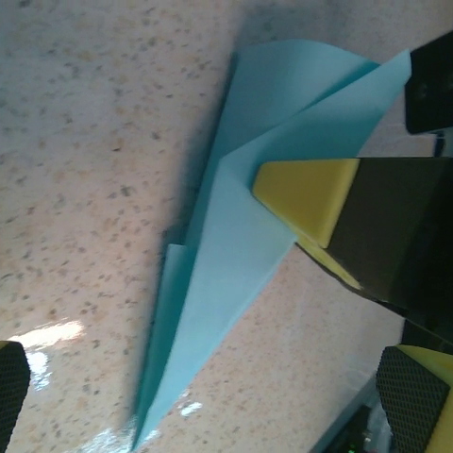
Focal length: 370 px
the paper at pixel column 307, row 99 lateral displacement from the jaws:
right 0.045 metres
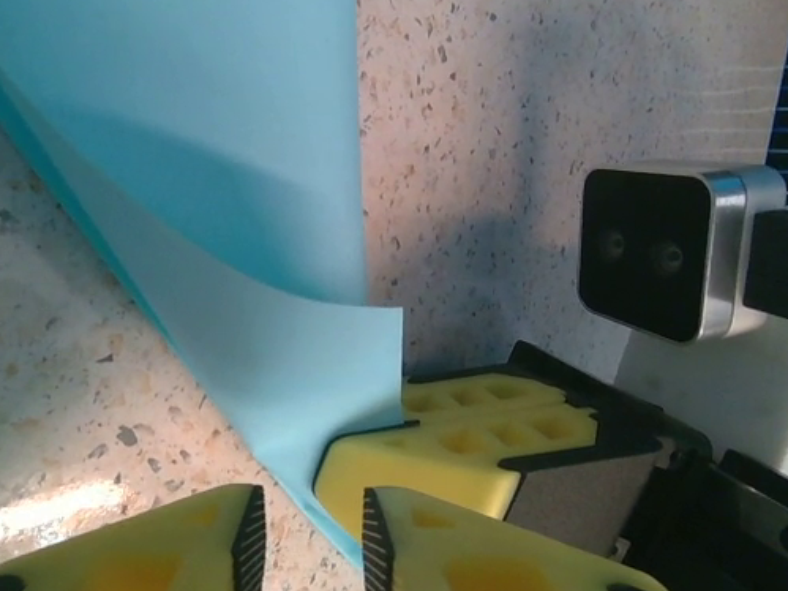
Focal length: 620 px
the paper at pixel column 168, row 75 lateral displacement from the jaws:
left 0.025 metres
